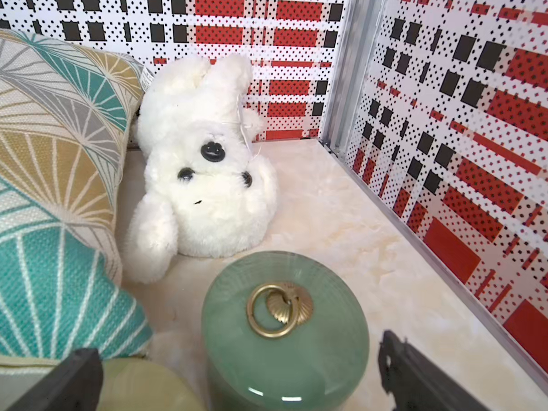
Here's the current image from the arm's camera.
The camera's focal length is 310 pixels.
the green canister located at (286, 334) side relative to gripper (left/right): right
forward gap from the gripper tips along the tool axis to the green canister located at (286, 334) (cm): 3.5
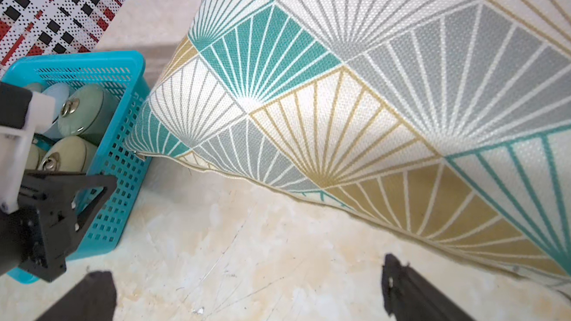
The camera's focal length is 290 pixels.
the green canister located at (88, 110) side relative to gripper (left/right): left
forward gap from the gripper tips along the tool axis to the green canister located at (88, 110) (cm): 29.6
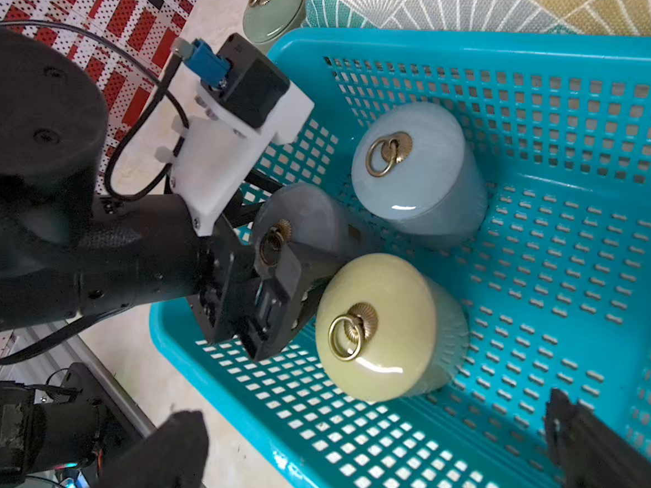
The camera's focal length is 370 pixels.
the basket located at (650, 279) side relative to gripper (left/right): right
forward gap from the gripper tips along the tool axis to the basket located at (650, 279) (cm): 13.9
